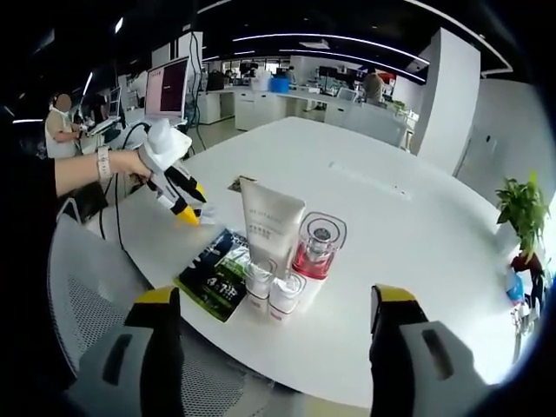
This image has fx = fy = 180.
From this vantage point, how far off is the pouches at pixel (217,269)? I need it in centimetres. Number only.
27.8
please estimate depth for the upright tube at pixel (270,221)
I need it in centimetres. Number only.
15.7
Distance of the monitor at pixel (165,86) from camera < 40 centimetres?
Nope.
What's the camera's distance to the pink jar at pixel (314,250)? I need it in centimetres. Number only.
14.9
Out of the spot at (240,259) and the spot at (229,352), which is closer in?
spot at (229,352)
